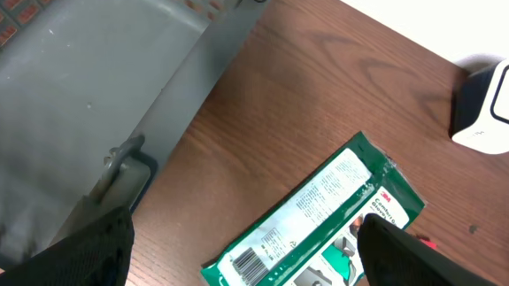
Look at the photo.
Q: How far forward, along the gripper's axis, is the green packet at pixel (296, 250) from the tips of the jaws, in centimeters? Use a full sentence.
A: Moving straight along its axis, the tool tip reaches the level of the green packet at pixel (296, 250) after 18.2 centimeters.
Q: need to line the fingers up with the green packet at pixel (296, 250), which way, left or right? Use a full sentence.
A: Aligning the TCP with the green packet at pixel (296, 250) requires a shift to the right.
